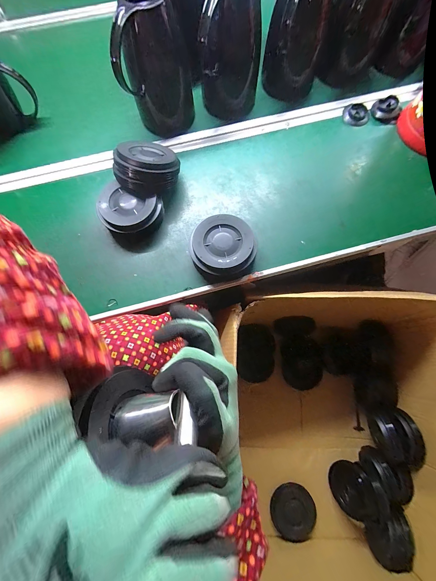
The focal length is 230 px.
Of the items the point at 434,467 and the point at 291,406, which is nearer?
the point at 434,467

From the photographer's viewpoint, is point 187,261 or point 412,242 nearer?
point 187,261

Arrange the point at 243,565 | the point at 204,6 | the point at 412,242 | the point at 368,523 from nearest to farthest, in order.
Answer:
the point at 243,565 → the point at 204,6 → the point at 368,523 → the point at 412,242

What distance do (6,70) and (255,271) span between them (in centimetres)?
61.3

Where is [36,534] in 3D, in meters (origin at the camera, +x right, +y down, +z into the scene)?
(-0.083, 0.112, 0.105)

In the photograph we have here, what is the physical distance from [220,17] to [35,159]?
0.501 m

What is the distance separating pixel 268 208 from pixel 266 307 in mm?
378

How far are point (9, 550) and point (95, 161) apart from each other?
1.940ft

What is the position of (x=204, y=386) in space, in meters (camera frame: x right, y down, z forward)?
(-0.012, 0.080, 0.190)

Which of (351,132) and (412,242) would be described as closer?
(351,132)

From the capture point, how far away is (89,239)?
46.2 centimetres

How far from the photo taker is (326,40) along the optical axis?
49.7cm

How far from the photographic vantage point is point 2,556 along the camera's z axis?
0.100m

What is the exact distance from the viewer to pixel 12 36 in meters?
0.588

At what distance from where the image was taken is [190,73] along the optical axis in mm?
474

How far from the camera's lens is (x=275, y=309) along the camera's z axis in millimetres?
771

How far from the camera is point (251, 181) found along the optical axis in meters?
0.503

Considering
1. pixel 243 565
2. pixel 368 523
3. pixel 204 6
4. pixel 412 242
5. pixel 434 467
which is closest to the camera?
pixel 243 565

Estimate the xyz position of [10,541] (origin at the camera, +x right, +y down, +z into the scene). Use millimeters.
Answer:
(-92, 111, 102)

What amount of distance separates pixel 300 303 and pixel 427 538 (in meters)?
0.670

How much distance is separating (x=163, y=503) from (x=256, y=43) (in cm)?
70.3

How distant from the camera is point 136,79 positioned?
1.434 feet

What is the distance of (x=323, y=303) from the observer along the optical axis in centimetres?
73.0
